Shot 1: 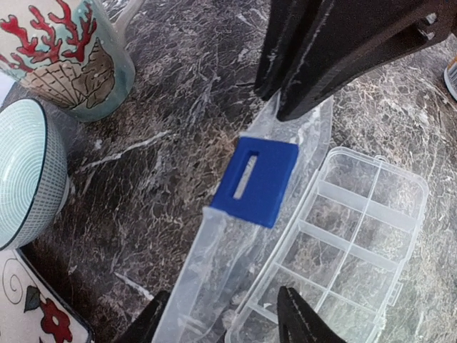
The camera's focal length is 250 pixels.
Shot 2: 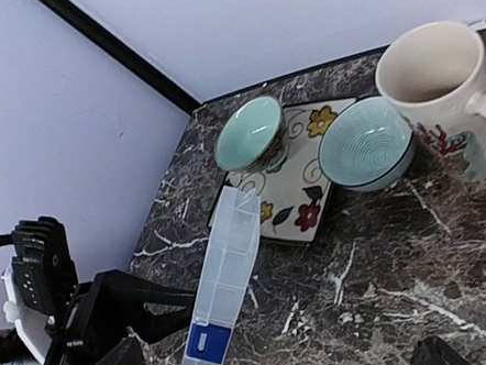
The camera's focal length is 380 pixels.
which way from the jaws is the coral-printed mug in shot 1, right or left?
Left.
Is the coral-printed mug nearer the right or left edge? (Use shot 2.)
Right.
